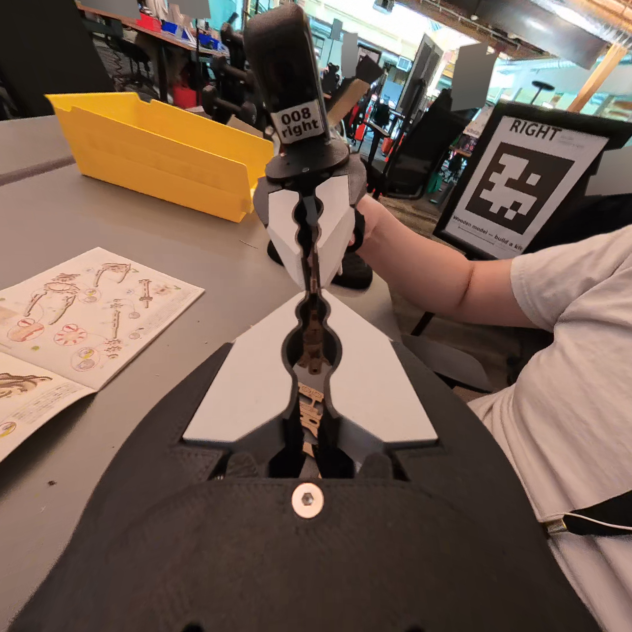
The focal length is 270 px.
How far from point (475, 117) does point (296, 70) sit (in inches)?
220.03

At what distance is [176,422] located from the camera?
0.069 meters

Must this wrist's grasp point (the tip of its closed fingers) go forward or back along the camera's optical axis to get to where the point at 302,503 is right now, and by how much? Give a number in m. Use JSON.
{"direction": "back", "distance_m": 0.101}

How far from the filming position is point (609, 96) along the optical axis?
4.690 metres

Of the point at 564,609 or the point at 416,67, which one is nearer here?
the point at 564,609

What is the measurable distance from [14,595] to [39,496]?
4.4 centimetres

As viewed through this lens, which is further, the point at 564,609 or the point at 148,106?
the point at 148,106

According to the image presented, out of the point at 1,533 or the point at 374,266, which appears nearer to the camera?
the point at 1,533

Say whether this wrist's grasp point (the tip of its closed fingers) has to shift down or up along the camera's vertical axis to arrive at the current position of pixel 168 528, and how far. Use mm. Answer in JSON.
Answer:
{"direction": "down", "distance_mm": 52}

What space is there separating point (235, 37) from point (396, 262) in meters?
1.031

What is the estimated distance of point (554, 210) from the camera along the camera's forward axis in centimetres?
55.3

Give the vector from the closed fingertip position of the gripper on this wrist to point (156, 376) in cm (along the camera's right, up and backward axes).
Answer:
(-14.1, -6.8, -8.2)

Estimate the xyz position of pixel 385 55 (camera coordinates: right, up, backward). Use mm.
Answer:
(1305, 4888, -4969)

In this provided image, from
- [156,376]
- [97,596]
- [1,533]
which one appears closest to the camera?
[97,596]

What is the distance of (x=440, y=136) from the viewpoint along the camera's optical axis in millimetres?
1815

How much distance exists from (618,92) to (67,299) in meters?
7.990

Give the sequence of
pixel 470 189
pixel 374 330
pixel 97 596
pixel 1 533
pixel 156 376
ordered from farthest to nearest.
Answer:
pixel 470 189 > pixel 156 376 > pixel 1 533 > pixel 374 330 > pixel 97 596

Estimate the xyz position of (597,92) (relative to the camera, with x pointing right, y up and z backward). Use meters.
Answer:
(5.100, 4.045, -4.802)

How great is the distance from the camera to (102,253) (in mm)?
322

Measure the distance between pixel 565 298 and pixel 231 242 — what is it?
1.500ft

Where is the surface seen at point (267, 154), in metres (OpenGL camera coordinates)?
(-0.105, 0.346, -0.570)

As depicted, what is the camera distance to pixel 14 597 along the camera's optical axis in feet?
0.434

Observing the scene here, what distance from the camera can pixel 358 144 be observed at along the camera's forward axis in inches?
135.43

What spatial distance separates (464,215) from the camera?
0.695m

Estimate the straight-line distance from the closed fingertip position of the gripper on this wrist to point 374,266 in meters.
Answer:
0.234

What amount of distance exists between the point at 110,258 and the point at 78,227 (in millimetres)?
79

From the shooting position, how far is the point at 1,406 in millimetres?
172
